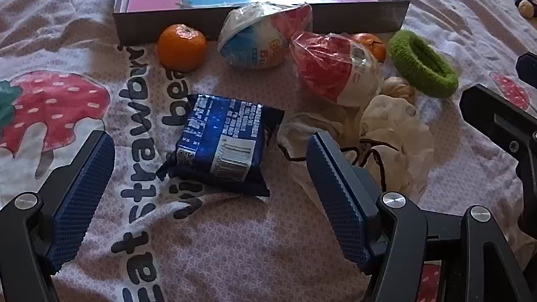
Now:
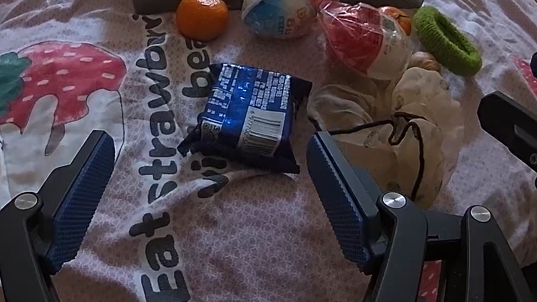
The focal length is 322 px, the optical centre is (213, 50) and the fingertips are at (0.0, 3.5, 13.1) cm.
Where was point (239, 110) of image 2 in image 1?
[212, 138]
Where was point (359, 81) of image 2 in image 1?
[329, 108]
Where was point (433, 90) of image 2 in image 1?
[401, 116]
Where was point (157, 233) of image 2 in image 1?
[137, 250]
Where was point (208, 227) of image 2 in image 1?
[184, 245]
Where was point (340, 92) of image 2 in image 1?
[309, 120]
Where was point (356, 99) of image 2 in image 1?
[324, 126]
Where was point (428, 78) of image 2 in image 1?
[394, 104]
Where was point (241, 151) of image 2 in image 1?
[214, 176]
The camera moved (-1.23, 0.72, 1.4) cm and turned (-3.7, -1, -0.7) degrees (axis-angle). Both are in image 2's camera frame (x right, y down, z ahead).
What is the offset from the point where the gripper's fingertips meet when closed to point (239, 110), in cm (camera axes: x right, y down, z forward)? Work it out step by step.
Match in image 1: (212, 138)
Lens distortion: small
Corrected for the turn = (212, 138) rotated by (3.7, 1, 0.7) degrees = (217, 116)
Parallax in x = 217 − 239 = -22 px
Pixels from centre = 217 − 213 = 4 px
Depth = (focal length × move right − pixels from centre × move ahead) / parallax = (322 × (-1.23) − 4 × 1.4) / (-22) = (-396.06 − 5.6) / (-22) = -401.66 / (-22) = 18.3 cm
Right of the camera = (x − centre x) × depth / focal length = (239 − 213) × 18.3 / 322 = 1.5 cm
Down from the camera = (y − centre y) × depth / focal length = (110 − 50) × 18.3 / 322 = 3.4 cm
Offset = (right, down, depth) − fingertips = (1.5, 3.4, 18.3) − (0.0, 3.5, 13.1) = (1.5, -0.1, 5.2) cm
Would closing now pinch that exact spot? no
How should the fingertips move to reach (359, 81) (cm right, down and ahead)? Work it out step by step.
Match in image 1: (329, 108)
Lens distortion: too large to triangulate
Depth by eye ≈ 20.5 cm
Right of the camera ≈ 10.1 cm
Down from the camera ≈ 2.1 cm
Offset = (right, down, depth) − fingertips = (10.1, 2.1, 20.5) − (0.0, 3.5, 13.1) = (10.1, -1.4, 7.4) cm
Would closing now pinch that exact spot? no
